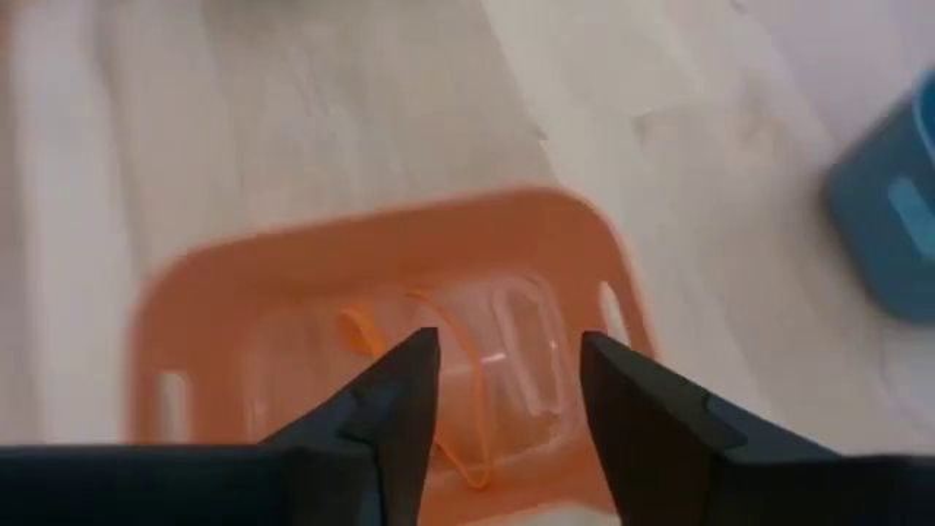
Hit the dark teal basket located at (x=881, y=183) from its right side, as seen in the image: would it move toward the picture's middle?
yes
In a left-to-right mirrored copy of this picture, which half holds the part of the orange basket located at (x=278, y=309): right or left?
right
